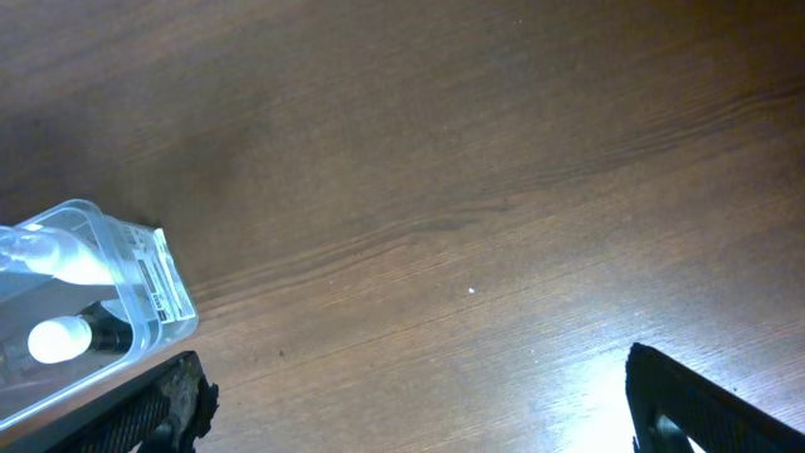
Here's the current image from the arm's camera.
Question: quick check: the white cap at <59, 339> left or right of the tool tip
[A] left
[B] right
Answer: [A] left

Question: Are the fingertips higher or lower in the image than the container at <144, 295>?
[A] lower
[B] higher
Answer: [A] lower

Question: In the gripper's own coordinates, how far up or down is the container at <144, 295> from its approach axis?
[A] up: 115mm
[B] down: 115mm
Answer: [B] down: 115mm

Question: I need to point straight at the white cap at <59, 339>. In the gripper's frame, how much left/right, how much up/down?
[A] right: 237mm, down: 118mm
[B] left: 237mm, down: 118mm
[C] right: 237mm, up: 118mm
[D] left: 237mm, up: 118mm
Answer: [B] left: 237mm, down: 118mm

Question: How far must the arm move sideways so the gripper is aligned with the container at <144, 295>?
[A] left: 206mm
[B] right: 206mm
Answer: [A] left: 206mm

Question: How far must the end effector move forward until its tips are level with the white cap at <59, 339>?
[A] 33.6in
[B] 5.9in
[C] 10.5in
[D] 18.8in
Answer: [B] 5.9in

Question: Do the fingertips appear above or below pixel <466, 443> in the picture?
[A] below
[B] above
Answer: [B] above

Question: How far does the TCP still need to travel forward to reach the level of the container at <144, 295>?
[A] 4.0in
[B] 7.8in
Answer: [B] 7.8in

